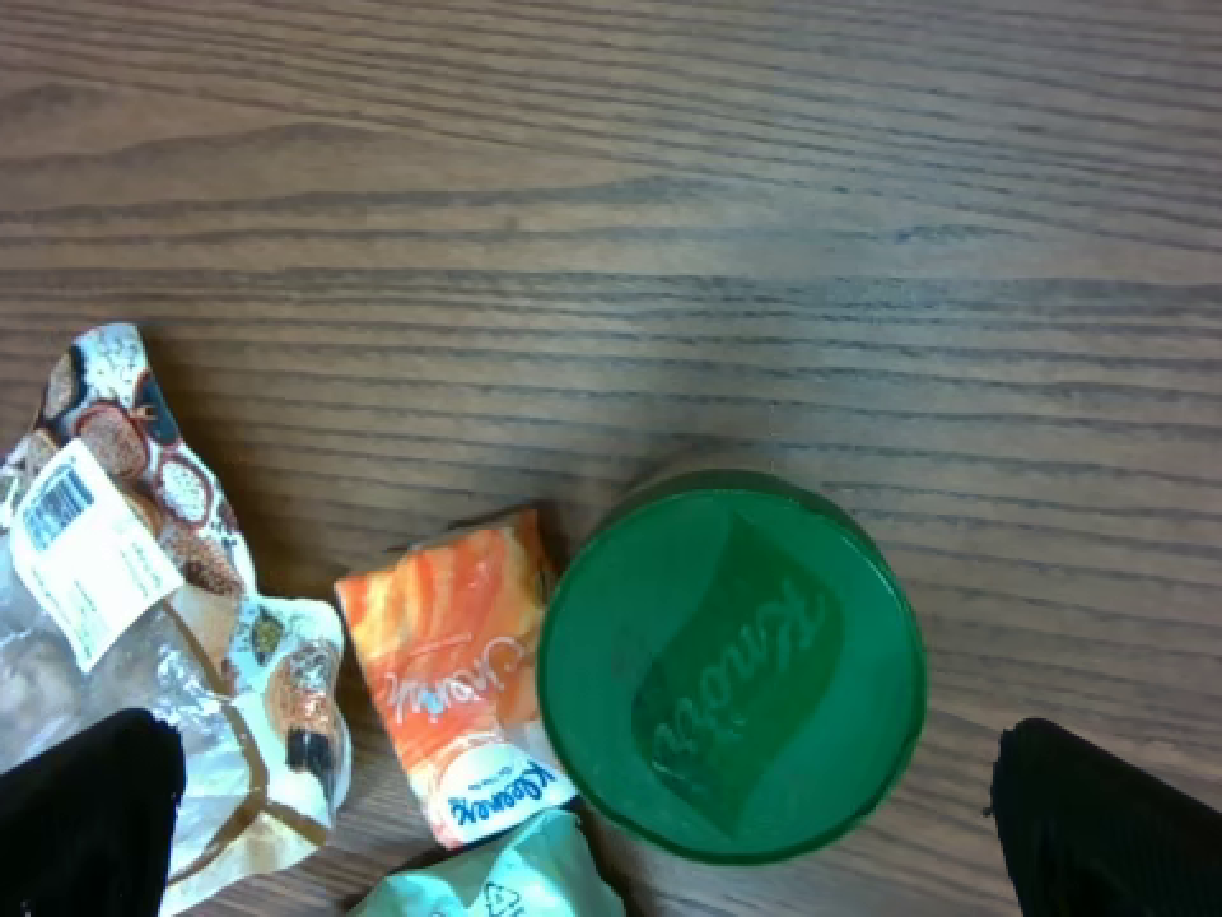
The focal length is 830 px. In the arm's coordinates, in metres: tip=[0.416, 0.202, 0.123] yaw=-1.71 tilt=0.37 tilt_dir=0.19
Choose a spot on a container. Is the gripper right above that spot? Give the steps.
Container: at (731, 666)
Where the gripper would land: (636, 642)
Gap right in the image ~ 0.017 m
Gap up in the image ~ -0.004 m
Image right, in the arm's axes = (cos(yaw), sin(yaw)) = (cos(-1.71), sin(-1.71)) = (-0.139, -0.990)
Image up, in the arm's axes = (-sin(yaw), cos(yaw)) = (0.990, -0.139)
Move = gap right * image right + gap up * image up = 0.017 * (-0.139, -0.990) + (-0.004) * (0.990, -0.139) = (-0.006, -0.016) m
Target = tip + move = (0.416, 0.202) + (-0.006, -0.016) = (0.410, 0.186) m
Distance to move = sqrt((-0.006)**2 + (-0.016)**2) = 0.017 m
Lined up (within 0.02 m)? 0.017 < 0.02, so yes
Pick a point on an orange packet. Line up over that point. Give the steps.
Orange packet: at (454, 668)
Where the gripper would land: (636, 642)
Gap right in the image ~ -0.048 m
Gap up in the image ~ -0.026 m
Image right, in the arm's axes = (cos(yaw), sin(yaw)) = (cos(-1.71), sin(-1.71)) = (-0.139, -0.990)
Image up, in the arm's axes = (-sin(yaw), cos(yaw)) = (0.990, -0.139)
Move = gap right * image right + gap up * image up = -0.048 * (-0.139, -0.990) + (-0.026) * (0.990, -0.139) = (-0.019, 0.051) m
Target = tip + move = (0.416, 0.202) + (-0.019, 0.051) = (0.397, 0.253) m
Distance to move = sqrt((-0.019)**2 + 0.051**2) = 0.054 m
Lined up before the move (within 0.02 m)? 0.054 >= 0.02, so no
